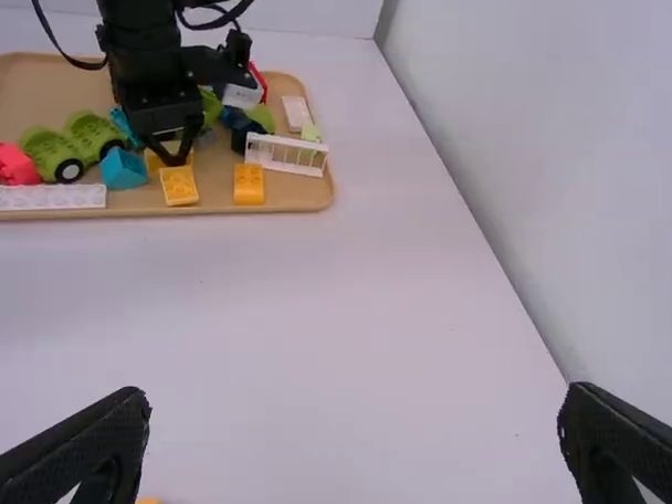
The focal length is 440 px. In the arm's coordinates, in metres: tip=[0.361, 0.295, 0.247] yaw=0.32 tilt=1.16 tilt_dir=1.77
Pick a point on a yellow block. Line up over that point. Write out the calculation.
Yellow block: at (180, 190)
Where the gripper would land: below the picture
Error right in the picture ≈ -0.122 m
Error up in the picture ≈ 0.304 m
Picture right, in the arm's axes = (cos(yaw), sin(yaw)) = (cos(0.32), sin(0.32)) = (0.949, 0.315)
Picture up, in the arm's axes = (-sin(yaw), cos(yaw)) = (-0.315, 0.949)
Move = error right × picture right + error up × picture up = -0.122 × (0.949, 0.315) + 0.304 × (-0.315, 0.949) = (-0.212, 0.250) m
Goal = tip + move = (0.361, 0.295) + (-0.212, 0.250) = (0.149, 0.545) m
Distance to move = √((-0.212)² + 0.250²) = 0.328 m
Lined up before moving (within 0.02 m)? 0.328 ≥ 0.02, so no
